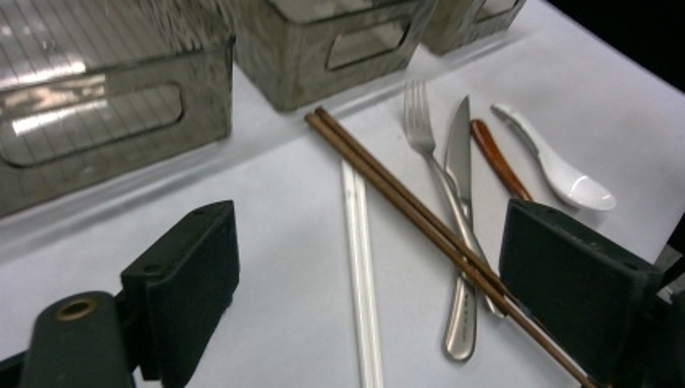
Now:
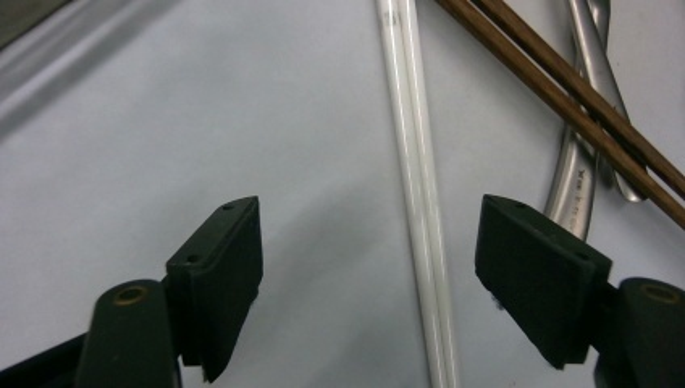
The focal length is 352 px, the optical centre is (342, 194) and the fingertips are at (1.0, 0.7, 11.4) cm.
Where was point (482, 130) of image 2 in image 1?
[404, 264]
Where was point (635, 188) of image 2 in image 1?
[498, 306]
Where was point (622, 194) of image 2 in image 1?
[493, 312]
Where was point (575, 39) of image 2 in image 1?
[455, 220]
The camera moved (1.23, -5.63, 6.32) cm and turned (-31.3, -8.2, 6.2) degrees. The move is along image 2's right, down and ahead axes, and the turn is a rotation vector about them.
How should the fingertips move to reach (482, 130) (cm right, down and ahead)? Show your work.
In image 1: (404, 264)
Lens distortion: small
Without the rotation = (404, 264) rotated by (31.3, 8.2, -6.2) degrees = (460, 53)
Disparity in y = 53 - 130 = -77 px
Pixels from centre = 53 - 194 = -141 px
Depth = (focal length * move down - pixels from centre * move ahead) / disparity = (352 * (-5.63) - (-141) * 6.32) / (-77) = (-1981.76 - (-891.12)) / (-77) = -1090.64 / (-77) = 14.2 cm
Right of the camera = (x - centre x) * depth / focal length = (482 - 342) * 14.2 / 352 = 5.6 cm
Down from the camera = (y - centre y) * depth / focal length = (130 - 194) * 14.2 / 352 = -2.6 cm
Offset = (right, down, depth) - fingertips = (5.6, -2.6, 14.2) - (1.0, 0.7, 11.4) = (4.6, -3.3, 2.8) cm
Would the fingertips close on that exact spot? no
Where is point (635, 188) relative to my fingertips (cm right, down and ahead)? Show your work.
In image 1: (498, 306)
Lens distortion: small
Without the rotation = (498, 306) rotated by (31.3, 8.2, -6.2) degrees = (563, 88)
Disparity in y = 88 - 188 = -100 px
Pixels from centre = 88 - 194 = -106 px
Depth = (focal length * move down - pixels from centre * move ahead) / disparity = (352 * (-5.63) - (-106) * 6.32) / (-100) = (-1981.76 - (-669.92)) / (-100) = -1311.84 / (-100) = 13.1 cm
Right of the camera ~ 11.1 cm
Down from the camera ~ -0.2 cm
Offset = (right, down, depth) - fingertips = (11.1, -0.2, 13.1) - (1.0, 0.7, 11.4) = (10.1, -0.9, 1.7) cm
Would the fingertips close on that exact spot? no
